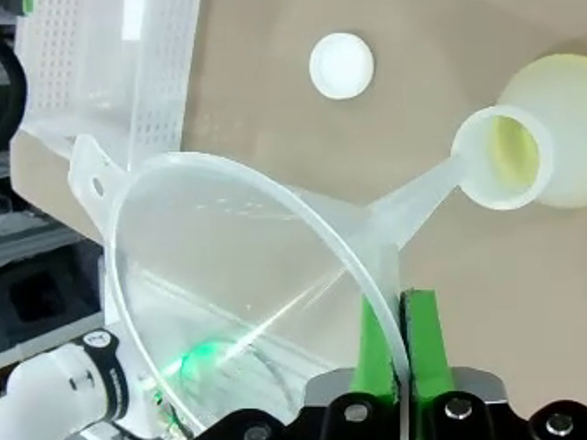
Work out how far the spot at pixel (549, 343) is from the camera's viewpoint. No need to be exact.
It's about 45 cm away.
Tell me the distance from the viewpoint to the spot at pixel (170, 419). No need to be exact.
Depth: 85 cm.
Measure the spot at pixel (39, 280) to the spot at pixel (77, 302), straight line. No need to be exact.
About 18 cm.
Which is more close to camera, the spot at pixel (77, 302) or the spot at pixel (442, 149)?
the spot at pixel (442, 149)
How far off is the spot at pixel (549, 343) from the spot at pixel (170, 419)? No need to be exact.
I get 58 cm.
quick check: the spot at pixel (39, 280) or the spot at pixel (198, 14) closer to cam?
The closer one is the spot at pixel (198, 14).
